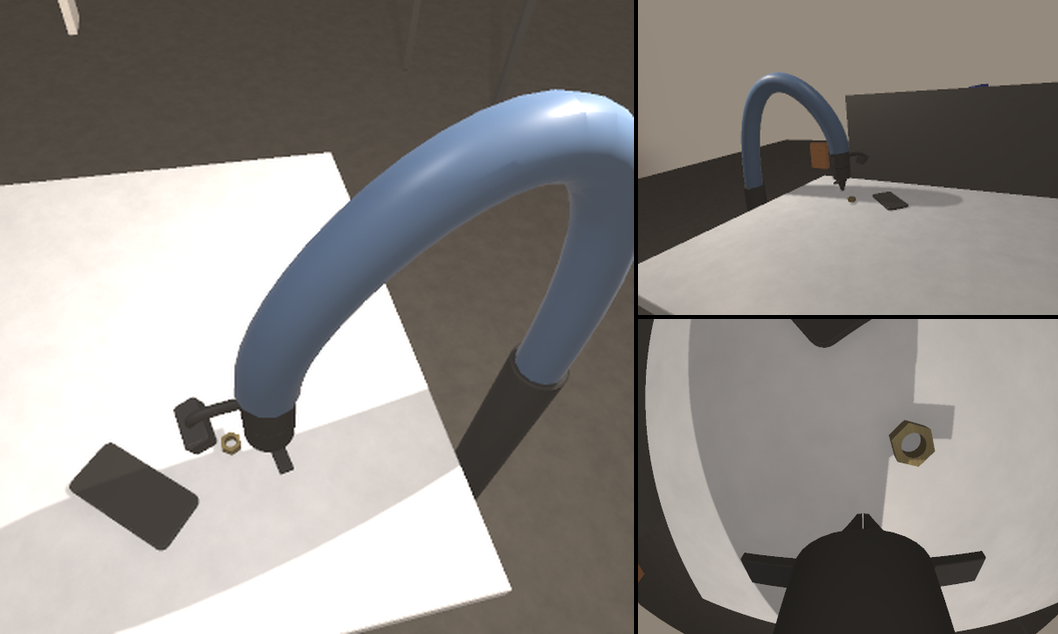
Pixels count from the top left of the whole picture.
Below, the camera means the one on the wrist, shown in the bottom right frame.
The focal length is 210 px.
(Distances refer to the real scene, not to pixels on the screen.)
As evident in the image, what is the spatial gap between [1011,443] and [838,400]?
0.138m

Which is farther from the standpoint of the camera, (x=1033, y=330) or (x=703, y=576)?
(x=703, y=576)

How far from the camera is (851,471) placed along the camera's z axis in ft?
0.484

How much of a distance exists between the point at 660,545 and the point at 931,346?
218.2 cm

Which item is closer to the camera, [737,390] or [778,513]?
[737,390]

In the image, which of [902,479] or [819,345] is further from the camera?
[902,479]

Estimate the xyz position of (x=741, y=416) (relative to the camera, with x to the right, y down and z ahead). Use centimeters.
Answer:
(-7.8, -4.4, 13.4)

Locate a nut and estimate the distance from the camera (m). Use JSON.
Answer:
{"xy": [919, 451], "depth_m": 0.130}

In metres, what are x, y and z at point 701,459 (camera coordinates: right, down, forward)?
(-0.127, -0.014, 0.150)

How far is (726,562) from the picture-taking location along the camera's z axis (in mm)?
200

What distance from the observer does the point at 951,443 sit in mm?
135

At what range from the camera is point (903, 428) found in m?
0.120

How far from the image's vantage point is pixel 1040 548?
177 mm

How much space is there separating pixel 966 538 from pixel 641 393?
24.39 inches

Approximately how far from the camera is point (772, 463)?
14.8cm

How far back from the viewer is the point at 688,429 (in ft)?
0.457

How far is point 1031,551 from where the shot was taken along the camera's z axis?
0.588ft

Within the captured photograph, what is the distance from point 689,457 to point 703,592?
0.239 meters
